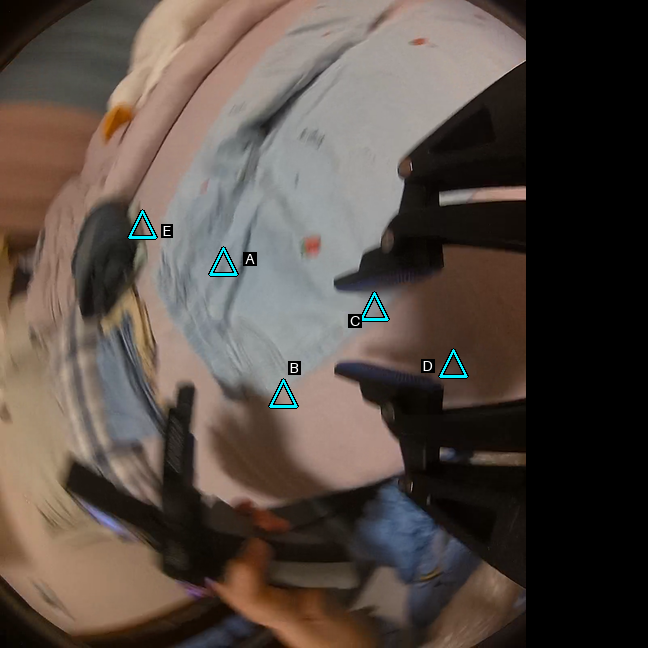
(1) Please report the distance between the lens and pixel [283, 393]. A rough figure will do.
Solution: 0.21 m
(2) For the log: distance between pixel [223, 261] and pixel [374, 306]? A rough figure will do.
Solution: 0.16 m
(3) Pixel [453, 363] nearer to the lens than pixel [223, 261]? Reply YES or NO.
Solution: YES
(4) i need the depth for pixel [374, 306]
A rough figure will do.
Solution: 0.16 m
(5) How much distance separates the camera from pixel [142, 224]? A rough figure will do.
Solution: 0.45 m
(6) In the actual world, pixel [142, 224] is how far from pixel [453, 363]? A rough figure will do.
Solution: 0.57 m
